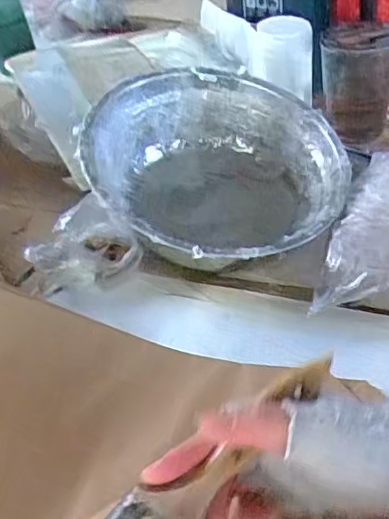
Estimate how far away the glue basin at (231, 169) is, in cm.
51.4
